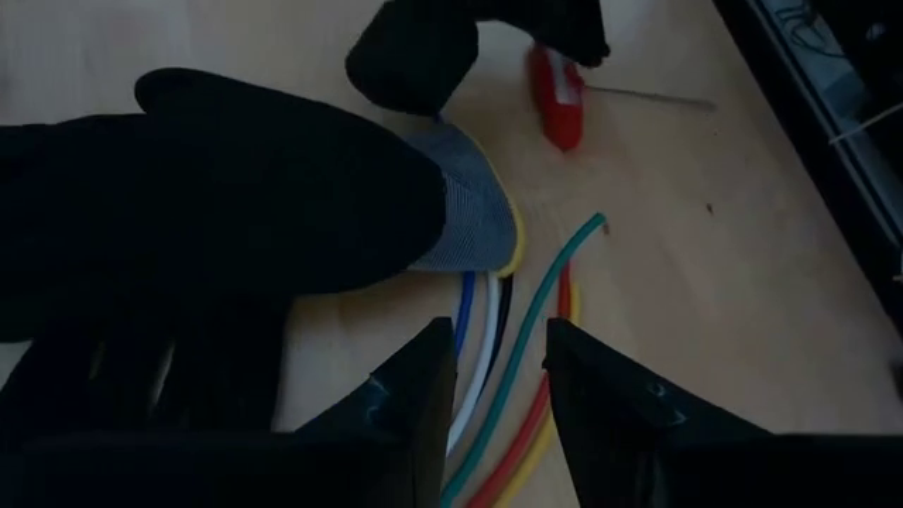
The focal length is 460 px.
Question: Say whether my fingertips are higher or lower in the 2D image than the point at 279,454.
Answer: Higher

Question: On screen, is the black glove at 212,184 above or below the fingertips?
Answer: Above

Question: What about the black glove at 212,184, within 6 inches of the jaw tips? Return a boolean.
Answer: True

